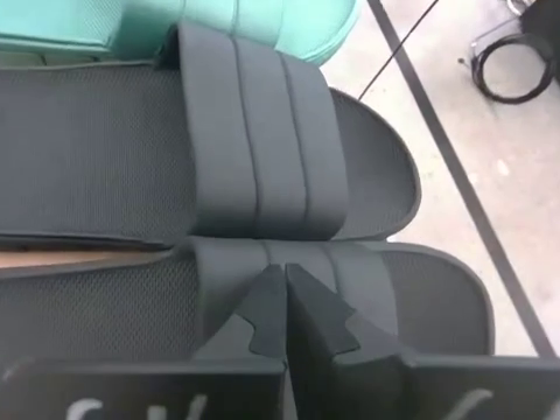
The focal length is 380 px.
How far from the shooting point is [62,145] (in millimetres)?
149

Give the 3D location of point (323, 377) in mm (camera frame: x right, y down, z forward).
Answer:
(7, 29, 66)

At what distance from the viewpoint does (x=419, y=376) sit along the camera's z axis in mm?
38

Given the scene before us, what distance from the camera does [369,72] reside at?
3.081 feet

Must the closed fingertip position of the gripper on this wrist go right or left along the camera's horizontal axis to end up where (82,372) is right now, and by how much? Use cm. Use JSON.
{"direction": "left", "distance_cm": 2.0}

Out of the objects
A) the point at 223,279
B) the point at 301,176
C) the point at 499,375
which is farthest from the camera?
the point at 301,176

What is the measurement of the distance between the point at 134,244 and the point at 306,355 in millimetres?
91

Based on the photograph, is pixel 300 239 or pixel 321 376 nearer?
pixel 321 376

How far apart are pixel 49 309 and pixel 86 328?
0.53 inches

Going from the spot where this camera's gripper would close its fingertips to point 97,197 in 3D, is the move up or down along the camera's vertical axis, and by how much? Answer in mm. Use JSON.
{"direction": "up", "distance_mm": 24}

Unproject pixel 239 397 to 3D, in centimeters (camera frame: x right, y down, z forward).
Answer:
(-0.4, 1.8, 3.5)

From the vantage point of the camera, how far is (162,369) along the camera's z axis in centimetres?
3.4

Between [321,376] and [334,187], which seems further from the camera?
[334,187]

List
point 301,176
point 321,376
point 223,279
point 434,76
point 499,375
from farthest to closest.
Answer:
point 434,76 → point 301,176 → point 223,279 → point 321,376 → point 499,375

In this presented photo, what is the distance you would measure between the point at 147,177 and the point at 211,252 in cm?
5.0

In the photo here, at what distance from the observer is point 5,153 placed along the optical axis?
14.1 centimetres

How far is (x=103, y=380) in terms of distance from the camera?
1.32 inches

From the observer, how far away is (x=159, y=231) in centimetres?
14.3

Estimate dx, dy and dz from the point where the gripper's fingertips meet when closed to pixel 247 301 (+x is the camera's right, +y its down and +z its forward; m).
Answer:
(-0.008, 0.000, -0.030)

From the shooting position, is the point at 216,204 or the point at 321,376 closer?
the point at 321,376

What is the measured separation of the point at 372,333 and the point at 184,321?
80 millimetres

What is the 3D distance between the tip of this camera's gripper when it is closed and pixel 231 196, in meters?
0.037

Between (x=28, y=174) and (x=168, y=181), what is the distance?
0.054 meters

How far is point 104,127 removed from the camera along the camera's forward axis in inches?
6.19

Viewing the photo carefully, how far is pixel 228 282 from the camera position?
0.397 feet

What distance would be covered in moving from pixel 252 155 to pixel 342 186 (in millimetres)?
38

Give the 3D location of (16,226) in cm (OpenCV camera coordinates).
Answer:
(-9.7, 0.6, 13.1)
